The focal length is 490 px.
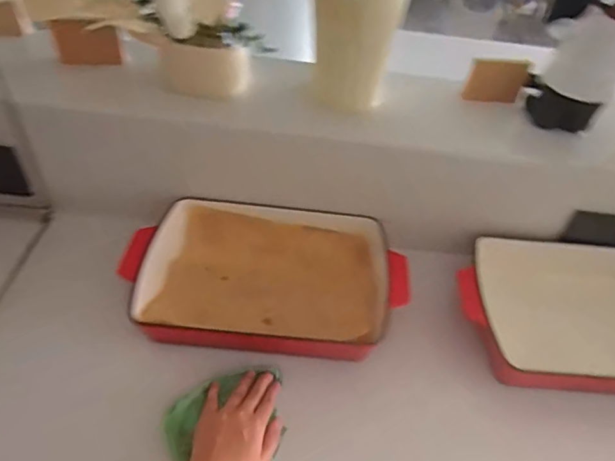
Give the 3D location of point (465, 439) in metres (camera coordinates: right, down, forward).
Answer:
(0.223, 0.295, 0.684)

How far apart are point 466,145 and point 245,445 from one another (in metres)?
0.50

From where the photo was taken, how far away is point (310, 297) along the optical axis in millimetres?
716

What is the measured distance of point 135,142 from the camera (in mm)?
718

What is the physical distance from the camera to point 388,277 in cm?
69.3

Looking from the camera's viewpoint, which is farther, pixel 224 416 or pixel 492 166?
pixel 492 166

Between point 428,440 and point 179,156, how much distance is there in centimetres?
54.1

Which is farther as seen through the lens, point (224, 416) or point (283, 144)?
point (283, 144)

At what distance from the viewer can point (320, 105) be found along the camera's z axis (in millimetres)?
724

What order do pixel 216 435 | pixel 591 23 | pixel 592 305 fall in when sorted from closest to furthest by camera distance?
pixel 216 435
pixel 591 23
pixel 592 305

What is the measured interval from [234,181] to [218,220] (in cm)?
7.7

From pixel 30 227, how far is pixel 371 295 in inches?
21.60

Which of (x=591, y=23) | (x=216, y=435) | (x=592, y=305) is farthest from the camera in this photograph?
(x=592, y=305)

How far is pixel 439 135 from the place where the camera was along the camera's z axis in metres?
0.71

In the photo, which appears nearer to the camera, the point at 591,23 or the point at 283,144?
the point at 591,23

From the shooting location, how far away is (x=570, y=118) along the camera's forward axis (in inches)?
27.94

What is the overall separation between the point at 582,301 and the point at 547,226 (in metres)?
0.12

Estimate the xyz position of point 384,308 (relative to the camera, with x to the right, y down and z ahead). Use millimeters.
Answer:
(105, 106, 663)

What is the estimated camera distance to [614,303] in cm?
70.2

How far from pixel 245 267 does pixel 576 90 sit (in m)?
0.55

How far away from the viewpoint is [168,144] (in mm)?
721

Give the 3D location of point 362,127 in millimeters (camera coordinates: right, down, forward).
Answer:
(81, -152, 723)

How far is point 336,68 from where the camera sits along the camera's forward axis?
2.196ft
